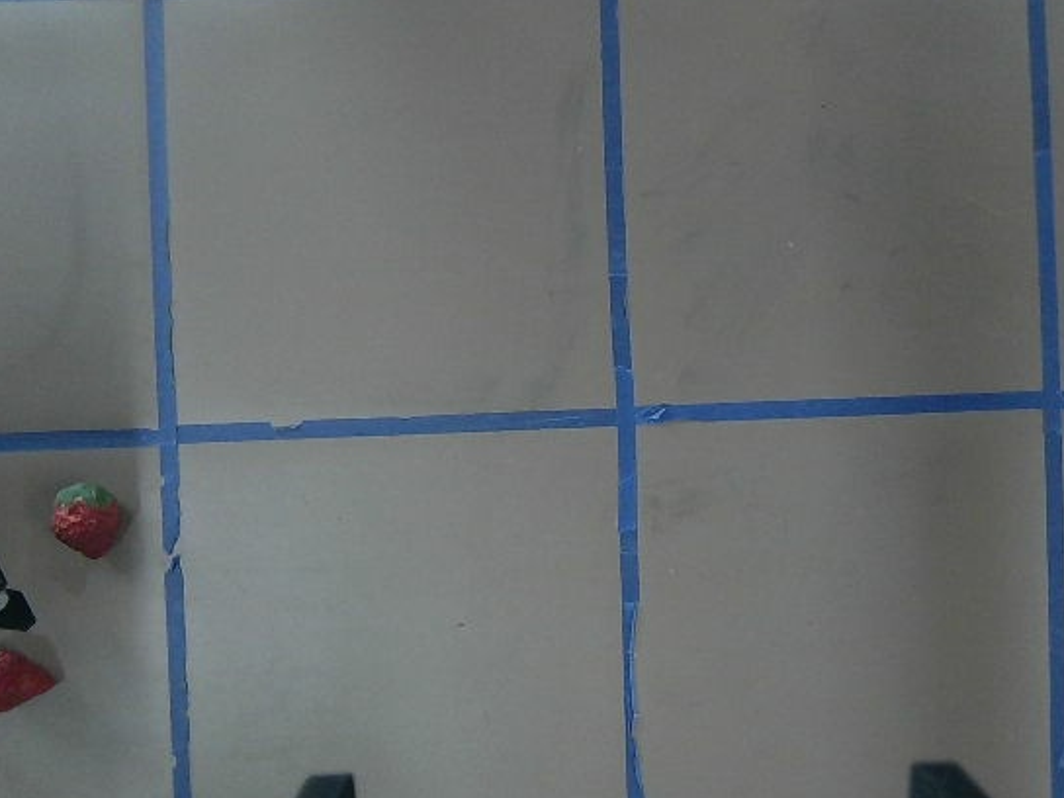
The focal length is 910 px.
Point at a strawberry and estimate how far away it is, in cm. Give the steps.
Location: (88, 509)
Opposite edges: (71, 546), (101, 487)
Apparent span = sqrt((101 - 71)**2 + (546 - 487)**2) = 66 px
Real span ~ 3.3 cm
Depth = focal length * real span / apparent span = 910 * 3.3 / 66 = 45.5 cm
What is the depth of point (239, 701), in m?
0.48
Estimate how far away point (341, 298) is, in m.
0.48
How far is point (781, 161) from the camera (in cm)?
48.7
